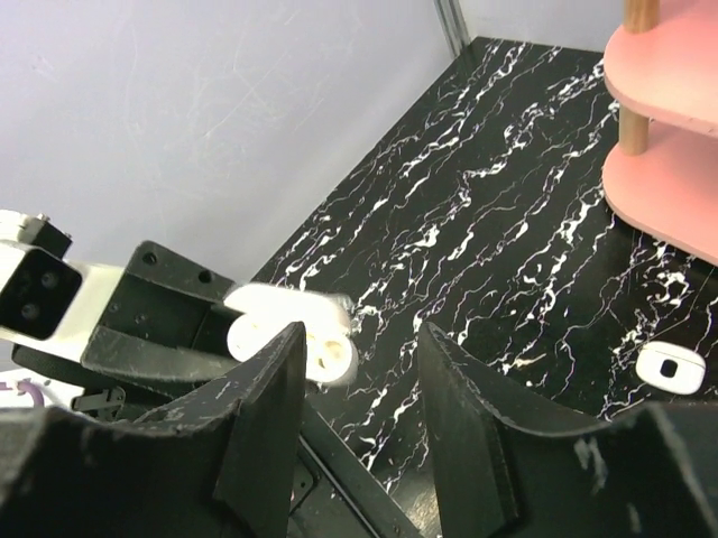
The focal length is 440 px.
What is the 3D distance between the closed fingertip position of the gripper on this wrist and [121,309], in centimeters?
15.9

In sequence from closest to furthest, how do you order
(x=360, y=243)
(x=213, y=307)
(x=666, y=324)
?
(x=213, y=307)
(x=666, y=324)
(x=360, y=243)

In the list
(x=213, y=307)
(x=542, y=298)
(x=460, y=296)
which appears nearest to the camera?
(x=213, y=307)

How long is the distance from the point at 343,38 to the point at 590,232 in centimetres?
50.0

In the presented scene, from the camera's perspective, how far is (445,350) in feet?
0.37

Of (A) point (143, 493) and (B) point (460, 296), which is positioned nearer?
(A) point (143, 493)

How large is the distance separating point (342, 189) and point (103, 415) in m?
0.56

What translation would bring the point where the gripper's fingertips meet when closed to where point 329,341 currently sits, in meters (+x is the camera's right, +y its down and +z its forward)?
(-0.014, 0.011, 0.051)

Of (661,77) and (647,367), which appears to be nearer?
(661,77)

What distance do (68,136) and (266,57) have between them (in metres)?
0.30

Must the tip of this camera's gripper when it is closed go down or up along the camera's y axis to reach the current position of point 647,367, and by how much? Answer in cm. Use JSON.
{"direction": "down", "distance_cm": 7.3}

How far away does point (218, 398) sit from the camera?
0.274ft

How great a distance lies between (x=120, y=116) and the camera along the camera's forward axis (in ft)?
1.93

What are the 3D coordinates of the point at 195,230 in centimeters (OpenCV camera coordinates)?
(-27.7, -7.2, 72.6)

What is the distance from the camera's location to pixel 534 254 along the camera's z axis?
1.851 feet

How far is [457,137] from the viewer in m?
0.74

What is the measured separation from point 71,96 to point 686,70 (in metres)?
0.67

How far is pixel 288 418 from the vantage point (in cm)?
12.2

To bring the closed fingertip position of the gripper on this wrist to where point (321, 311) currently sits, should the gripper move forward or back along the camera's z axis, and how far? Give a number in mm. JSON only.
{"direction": "forward", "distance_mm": 45}

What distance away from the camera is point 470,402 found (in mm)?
80

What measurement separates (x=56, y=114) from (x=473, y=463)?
66.1 centimetres

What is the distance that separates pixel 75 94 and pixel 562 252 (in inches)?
25.34

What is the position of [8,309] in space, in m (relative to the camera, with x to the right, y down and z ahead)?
(-0.171, 0.017, 0.209)

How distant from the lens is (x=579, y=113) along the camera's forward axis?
2.127 ft

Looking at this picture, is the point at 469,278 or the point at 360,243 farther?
the point at 360,243

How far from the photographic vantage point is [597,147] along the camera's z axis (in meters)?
0.60

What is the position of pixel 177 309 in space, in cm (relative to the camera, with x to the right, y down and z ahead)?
(-10.6, 2.1, 25.0)
